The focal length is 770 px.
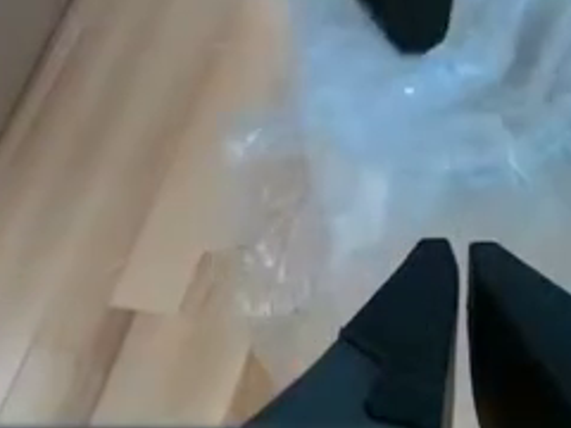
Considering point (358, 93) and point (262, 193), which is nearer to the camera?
point (358, 93)

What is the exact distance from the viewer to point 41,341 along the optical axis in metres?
0.389

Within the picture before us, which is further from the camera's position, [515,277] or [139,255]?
[139,255]

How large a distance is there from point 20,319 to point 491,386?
35.4 cm

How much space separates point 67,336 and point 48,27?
230 mm

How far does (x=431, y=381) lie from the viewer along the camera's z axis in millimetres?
66

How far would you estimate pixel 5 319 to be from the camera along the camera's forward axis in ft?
1.347

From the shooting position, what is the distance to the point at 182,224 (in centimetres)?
37.6

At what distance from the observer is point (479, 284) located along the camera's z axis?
9.0cm

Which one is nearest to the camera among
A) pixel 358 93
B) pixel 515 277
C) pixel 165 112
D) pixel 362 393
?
pixel 362 393

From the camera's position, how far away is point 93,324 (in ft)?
1.231

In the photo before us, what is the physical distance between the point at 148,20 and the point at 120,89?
5.1cm

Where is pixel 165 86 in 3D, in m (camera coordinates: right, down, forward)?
(-0.065, -0.071, 0.435)

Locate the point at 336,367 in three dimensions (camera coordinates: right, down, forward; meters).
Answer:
(0.005, 0.013, 0.069)

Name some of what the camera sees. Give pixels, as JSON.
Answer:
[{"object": "bubble wrap", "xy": [543, 70]}]

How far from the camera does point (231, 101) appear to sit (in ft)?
1.314

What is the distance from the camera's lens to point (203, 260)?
35.8 cm
